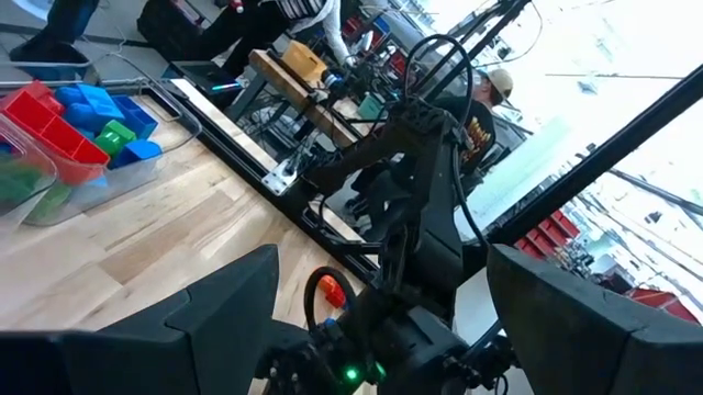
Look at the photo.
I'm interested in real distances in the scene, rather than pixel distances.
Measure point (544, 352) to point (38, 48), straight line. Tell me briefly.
Just about 2.48 m.
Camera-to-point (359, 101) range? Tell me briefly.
Roughly 2.29 m from the viewpoint.
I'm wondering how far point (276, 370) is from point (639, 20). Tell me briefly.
Looks like 4.20 m.
